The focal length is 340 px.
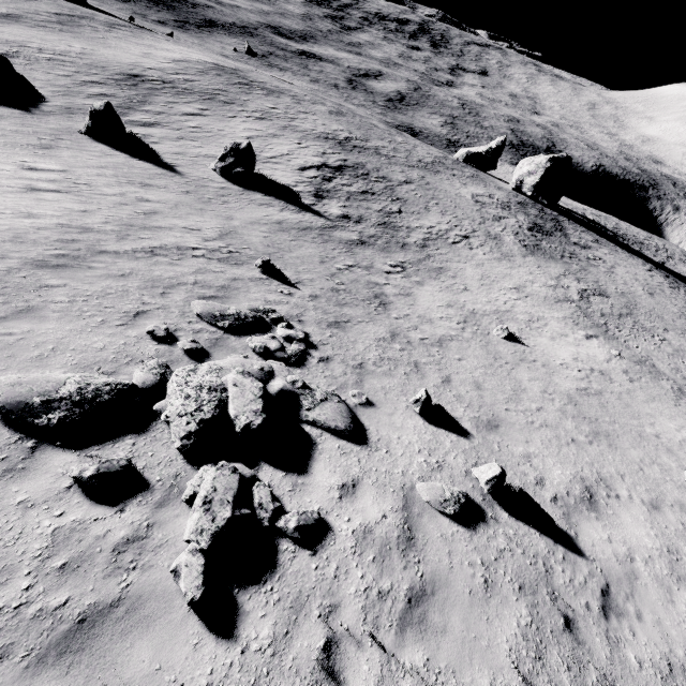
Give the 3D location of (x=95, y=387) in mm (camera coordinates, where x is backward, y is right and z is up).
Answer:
(-6148, -4429, -797)

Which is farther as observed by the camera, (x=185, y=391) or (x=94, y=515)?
(x=185, y=391)

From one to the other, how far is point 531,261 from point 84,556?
30.5m

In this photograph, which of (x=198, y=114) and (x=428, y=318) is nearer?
(x=428, y=318)

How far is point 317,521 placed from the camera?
18.2 ft

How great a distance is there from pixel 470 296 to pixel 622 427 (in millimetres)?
9300

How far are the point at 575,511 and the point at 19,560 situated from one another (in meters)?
10.0

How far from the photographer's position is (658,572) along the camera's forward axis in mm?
7094

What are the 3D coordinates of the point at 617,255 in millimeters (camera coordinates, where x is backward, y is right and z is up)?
(-38562, 30910, 9821)

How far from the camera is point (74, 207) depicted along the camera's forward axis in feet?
43.8

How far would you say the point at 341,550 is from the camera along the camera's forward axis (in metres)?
5.33

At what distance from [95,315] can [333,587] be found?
7.97 meters

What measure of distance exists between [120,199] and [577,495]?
1992 cm

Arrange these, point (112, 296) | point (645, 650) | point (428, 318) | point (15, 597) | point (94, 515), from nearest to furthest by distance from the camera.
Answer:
point (15, 597), point (94, 515), point (645, 650), point (112, 296), point (428, 318)

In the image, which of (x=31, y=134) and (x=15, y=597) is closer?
(x=15, y=597)

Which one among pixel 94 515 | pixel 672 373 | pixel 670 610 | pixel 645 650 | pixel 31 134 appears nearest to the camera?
pixel 94 515

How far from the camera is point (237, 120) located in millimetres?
32781

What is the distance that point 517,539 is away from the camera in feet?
21.9

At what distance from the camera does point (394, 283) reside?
57.2 feet

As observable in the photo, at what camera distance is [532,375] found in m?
13.3

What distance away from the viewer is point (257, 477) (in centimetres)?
600

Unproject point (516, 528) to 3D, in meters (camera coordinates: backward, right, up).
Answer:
(-6.90, 3.48, -3.74)

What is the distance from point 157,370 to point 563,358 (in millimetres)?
16255
